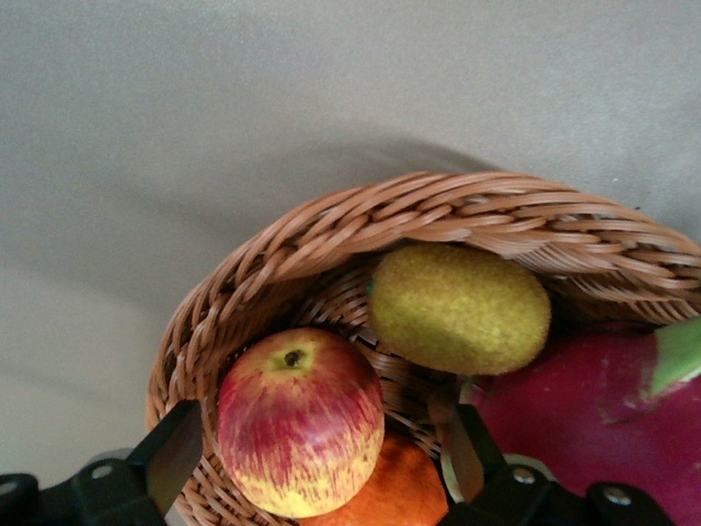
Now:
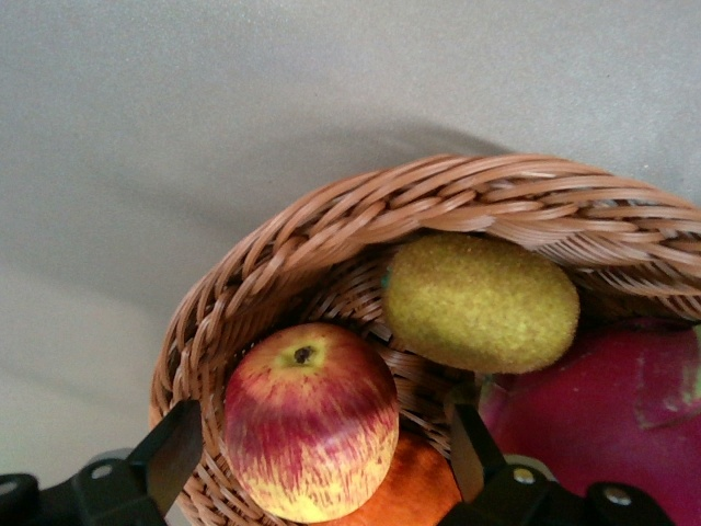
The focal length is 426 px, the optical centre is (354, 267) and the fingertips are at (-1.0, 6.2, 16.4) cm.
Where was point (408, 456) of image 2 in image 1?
[394, 455]
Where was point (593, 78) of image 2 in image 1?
[564, 97]
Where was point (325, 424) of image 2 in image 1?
[313, 423]
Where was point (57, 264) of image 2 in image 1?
[56, 269]
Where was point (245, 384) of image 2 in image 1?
[238, 386]
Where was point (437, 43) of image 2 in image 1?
[419, 64]
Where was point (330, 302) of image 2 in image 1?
[319, 308]
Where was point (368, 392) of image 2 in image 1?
[354, 393]
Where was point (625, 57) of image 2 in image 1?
[594, 79]
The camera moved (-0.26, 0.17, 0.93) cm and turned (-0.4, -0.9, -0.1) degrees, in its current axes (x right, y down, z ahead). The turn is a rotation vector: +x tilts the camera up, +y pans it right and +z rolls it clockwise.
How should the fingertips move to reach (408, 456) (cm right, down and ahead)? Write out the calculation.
In image 1: (394, 455)
Lens distortion: small
Without the rotation = (394, 455) rotated by (0.4, 0.9, 0.1) degrees = (400, 452)
Disparity in x = 400 - 408 = -8 px, too small to triangulate
Depth ≈ 18.6 cm
Right of the camera = (x - centre x) × depth / focal length = (408 - 354) × 18.6 / 426 = 2.4 cm
Down from the camera = (y - centre y) × depth / focal length = (456 - 267) × 18.6 / 426 = 8.3 cm
Offset = (right, down, depth) - fingertips = (2.4, 8.3, 18.6) - (-1.0, 6.2, 16.4) = (3.4, 2.1, 2.2) cm
Between the fingers? no
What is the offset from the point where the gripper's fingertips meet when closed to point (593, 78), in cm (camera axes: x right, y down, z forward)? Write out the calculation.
In image 1: (564, 97)
Lens distortion: small
Without the rotation = (564, 97) rotated by (0.4, 0.9, 0.1) degrees = (573, 93)
Disparity in x = 573 - 593 = -20 px
Pixels from centre = 573 - 354 = 219 px
Depth = (focal length × move right - pixels from centre × move ahead) / disparity = (426 × (-0.26) - 219 × 0.93) / (-20) = (-110.76 - 203.67) / (-20) = -314.43 / (-20) = 15.7 cm
Right of the camera ≈ 8.9 cm
Down from the camera ≈ -7.1 cm
Offset = (right, down, depth) - fingertips = (8.9, -7.1, 15.7) - (-1.0, 6.2, 16.4) = (9.9, -13.3, -0.7) cm
Between the fingers? no
